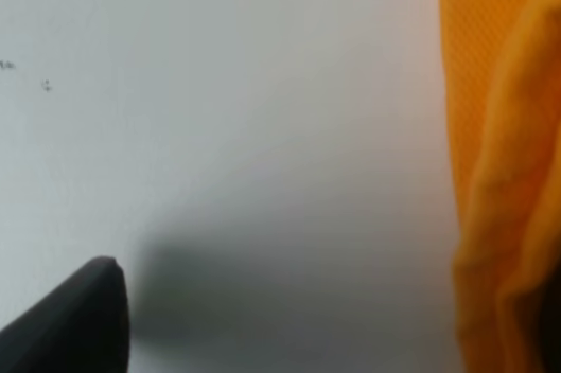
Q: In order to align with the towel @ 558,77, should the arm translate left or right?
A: Looks like right.
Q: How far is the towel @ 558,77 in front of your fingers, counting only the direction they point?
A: Close to 6 mm.
